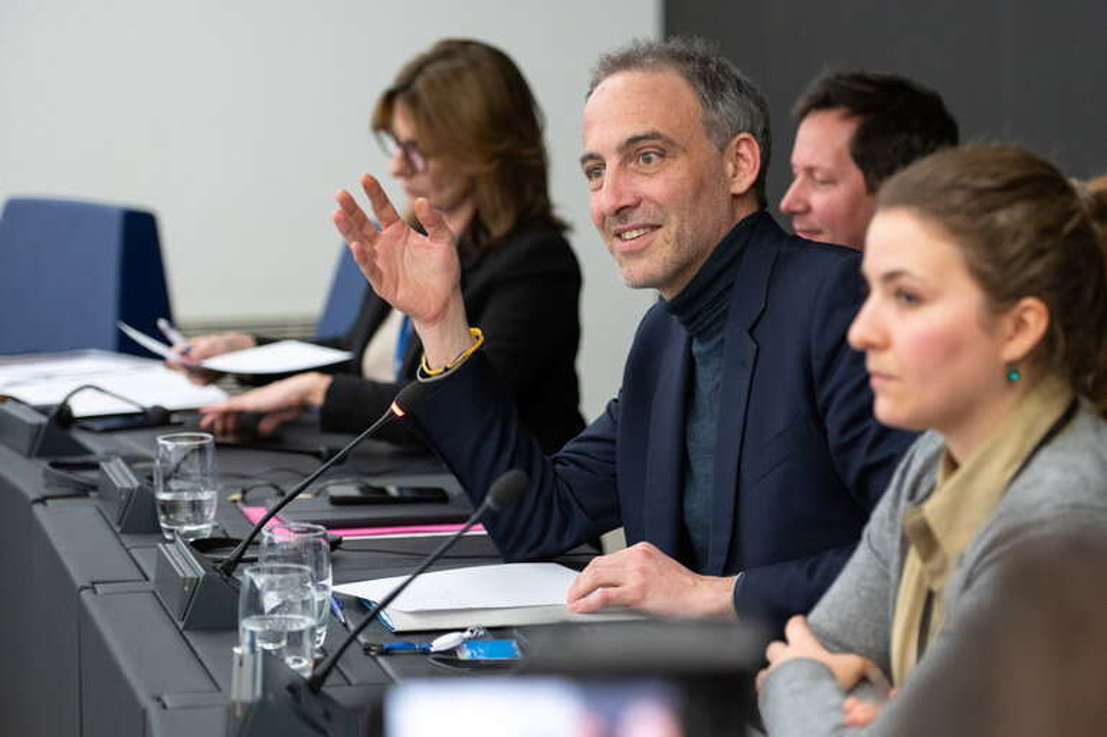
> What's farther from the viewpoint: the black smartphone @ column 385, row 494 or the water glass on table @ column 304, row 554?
The black smartphone.
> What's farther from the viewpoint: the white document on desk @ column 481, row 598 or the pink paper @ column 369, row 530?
The pink paper.
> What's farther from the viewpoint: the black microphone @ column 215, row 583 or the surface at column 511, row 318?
The surface at column 511, row 318.
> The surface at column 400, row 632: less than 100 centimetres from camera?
No
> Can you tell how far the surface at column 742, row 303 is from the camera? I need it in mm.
Maybe 2529 millimetres.
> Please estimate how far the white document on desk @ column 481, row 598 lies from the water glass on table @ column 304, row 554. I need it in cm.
21.7 centimetres
